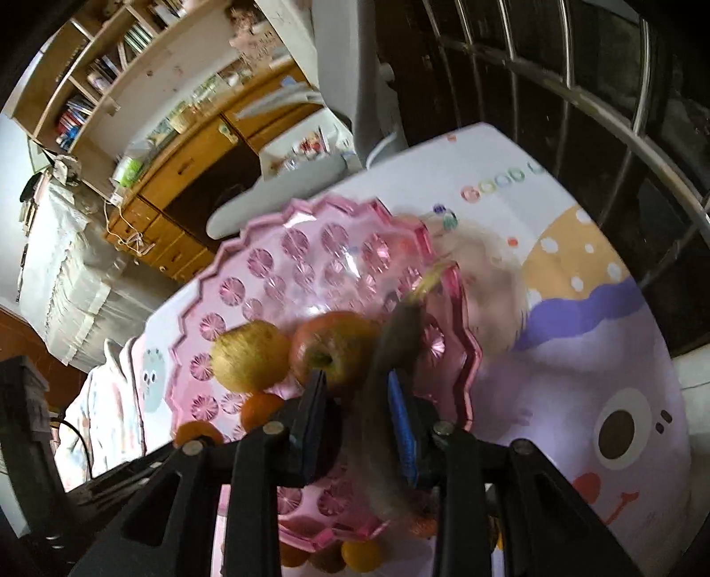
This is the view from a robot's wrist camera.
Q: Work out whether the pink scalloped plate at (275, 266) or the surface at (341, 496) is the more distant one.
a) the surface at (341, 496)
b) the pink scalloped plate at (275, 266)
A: b
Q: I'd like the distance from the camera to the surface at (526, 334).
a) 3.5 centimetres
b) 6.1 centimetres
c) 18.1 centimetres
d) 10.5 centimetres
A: c
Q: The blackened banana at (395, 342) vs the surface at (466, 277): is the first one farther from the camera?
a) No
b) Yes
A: a
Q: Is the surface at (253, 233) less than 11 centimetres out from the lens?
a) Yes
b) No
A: b
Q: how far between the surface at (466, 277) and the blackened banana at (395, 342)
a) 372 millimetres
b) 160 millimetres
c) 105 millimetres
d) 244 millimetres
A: c
